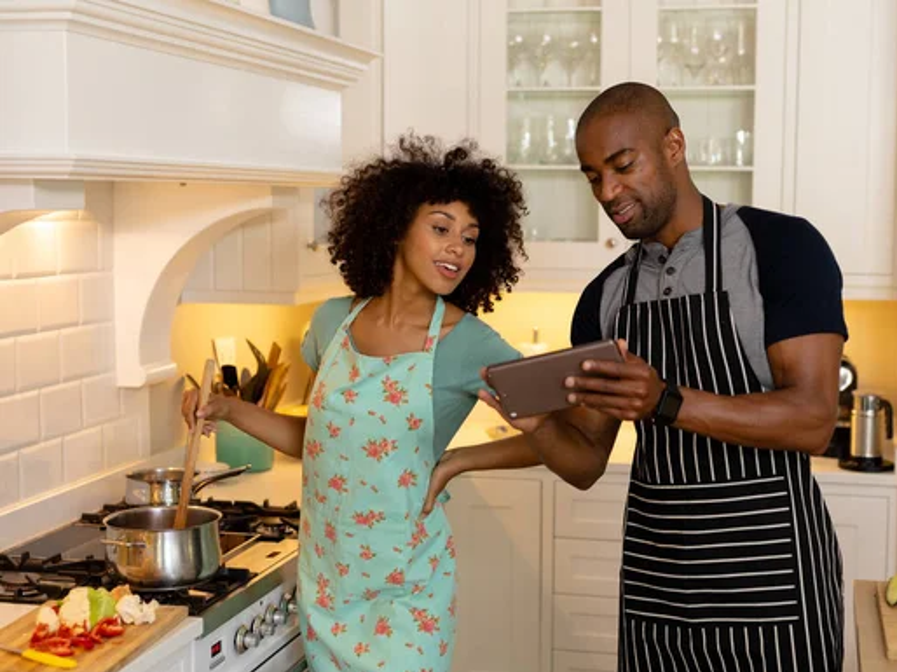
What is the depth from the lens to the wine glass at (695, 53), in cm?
361.1
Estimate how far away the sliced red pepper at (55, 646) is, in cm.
180.5
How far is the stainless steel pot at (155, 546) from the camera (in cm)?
214.3
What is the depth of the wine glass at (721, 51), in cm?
359.8
